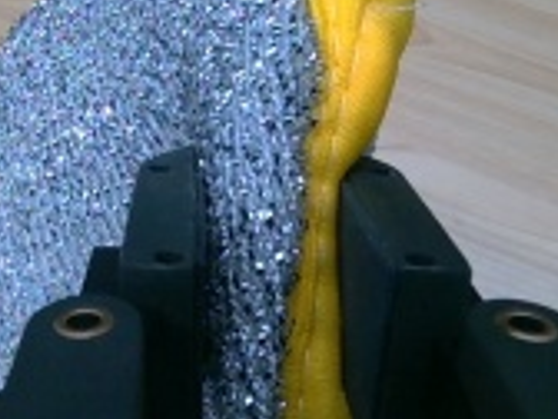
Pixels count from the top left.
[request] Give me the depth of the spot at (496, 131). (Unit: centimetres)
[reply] It's roughly 32.9 cm from the lens.
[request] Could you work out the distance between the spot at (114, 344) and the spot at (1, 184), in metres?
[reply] Looks like 0.087 m.
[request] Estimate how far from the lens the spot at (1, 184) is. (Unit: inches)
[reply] Estimated at 5.6 in.
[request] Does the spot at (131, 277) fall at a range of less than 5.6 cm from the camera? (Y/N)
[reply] N
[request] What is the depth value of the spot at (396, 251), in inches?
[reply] I'd say 3.1 in.
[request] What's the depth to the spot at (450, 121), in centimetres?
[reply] About 33.4 cm from the camera.
